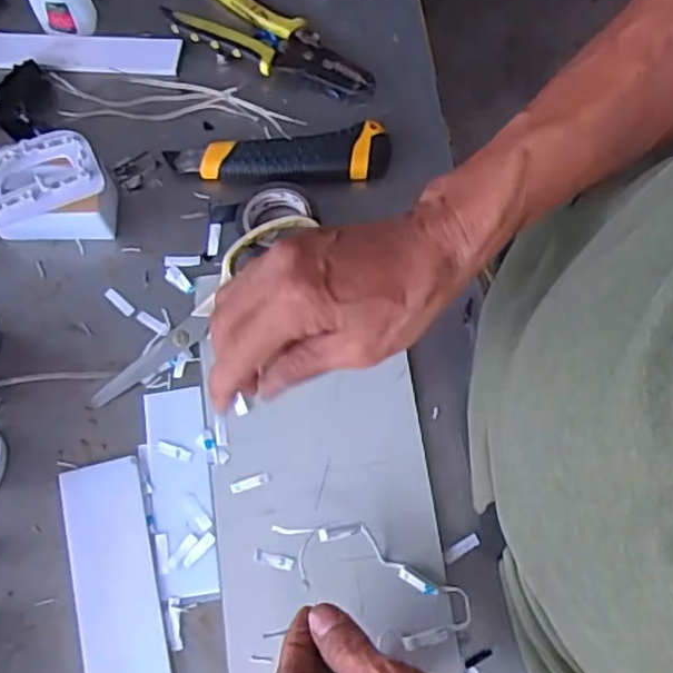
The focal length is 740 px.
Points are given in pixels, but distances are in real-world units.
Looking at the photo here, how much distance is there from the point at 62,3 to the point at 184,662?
0.475 m

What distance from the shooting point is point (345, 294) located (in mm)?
344

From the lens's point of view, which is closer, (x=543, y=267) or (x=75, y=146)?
(x=543, y=267)

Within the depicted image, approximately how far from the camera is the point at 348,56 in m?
0.572

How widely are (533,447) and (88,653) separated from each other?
30.4 centimetres

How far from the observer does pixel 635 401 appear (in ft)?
0.849

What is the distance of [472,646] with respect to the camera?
0.451 metres

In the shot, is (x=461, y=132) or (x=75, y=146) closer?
(x=75, y=146)

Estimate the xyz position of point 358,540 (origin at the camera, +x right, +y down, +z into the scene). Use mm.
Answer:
(14, 128, 467)

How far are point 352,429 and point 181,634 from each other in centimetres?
16.3

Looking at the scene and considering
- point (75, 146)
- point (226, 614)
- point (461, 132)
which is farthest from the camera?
point (461, 132)

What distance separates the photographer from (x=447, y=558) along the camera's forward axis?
465 mm

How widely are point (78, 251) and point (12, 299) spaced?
0.057 m

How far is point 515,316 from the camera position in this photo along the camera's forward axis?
0.377 meters

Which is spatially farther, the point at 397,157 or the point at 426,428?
the point at 397,157

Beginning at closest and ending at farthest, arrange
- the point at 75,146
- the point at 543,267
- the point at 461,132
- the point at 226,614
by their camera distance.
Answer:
1. the point at 543,267
2. the point at 226,614
3. the point at 75,146
4. the point at 461,132

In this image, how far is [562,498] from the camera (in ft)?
0.957

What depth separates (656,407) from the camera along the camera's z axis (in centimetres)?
25.7

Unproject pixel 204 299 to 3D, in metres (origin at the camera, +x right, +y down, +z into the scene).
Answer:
(-0.090, -0.025, 0.507)

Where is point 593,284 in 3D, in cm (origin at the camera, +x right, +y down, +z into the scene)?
(10.8, -2.2, 31.0)

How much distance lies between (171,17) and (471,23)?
112.0cm

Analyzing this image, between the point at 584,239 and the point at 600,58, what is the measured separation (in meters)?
0.086

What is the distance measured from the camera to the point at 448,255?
0.353 m
